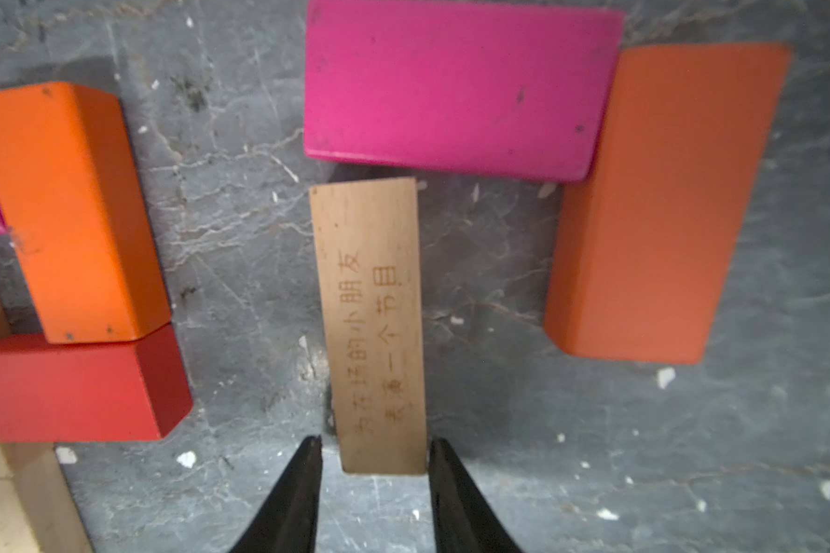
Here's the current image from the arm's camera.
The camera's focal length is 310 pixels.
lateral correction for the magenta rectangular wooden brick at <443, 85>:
Right.
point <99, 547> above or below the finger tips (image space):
Below.
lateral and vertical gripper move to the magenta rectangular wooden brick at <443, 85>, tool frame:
Right: 1.3 centimeters, then up: 9.2 centimeters.
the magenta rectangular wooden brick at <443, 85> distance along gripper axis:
1.4 centimeters.
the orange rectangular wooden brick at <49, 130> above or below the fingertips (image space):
Above.
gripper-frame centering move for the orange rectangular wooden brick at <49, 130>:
Left: 8.2 centimeters, then up: 8.3 centimeters.
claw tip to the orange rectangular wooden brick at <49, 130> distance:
11.8 centimeters.
